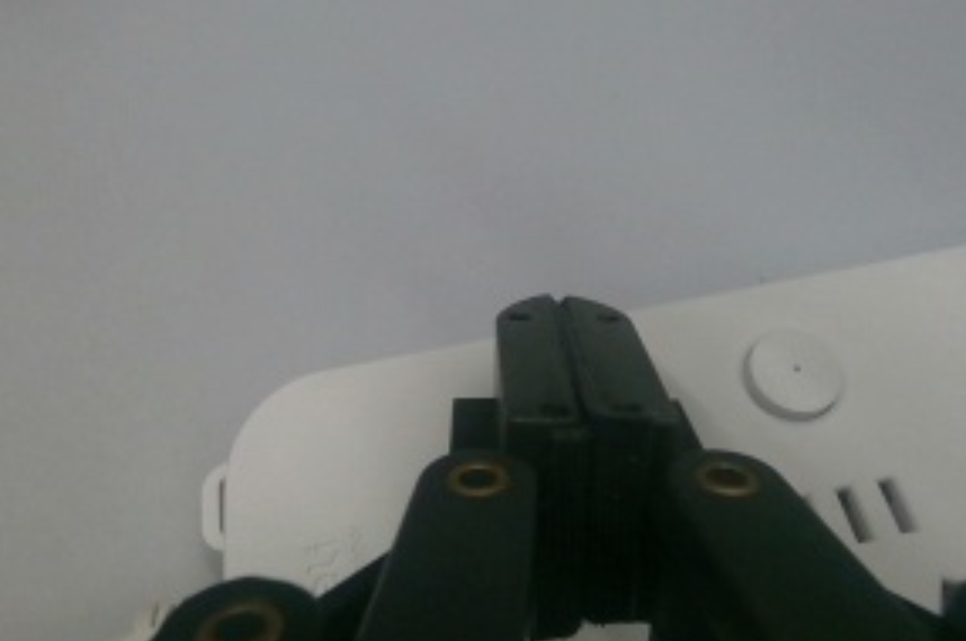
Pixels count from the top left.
Operator: Find the true width of the round button. Report lengths in centimetres. Format: JSON
Robot: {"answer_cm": 1.5}
